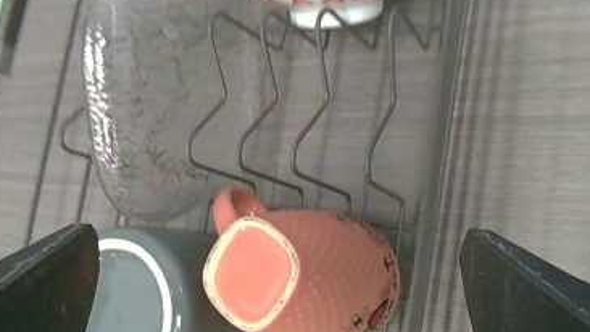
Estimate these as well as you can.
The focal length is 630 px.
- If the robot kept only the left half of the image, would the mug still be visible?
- Yes.
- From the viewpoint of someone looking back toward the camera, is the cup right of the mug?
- No.
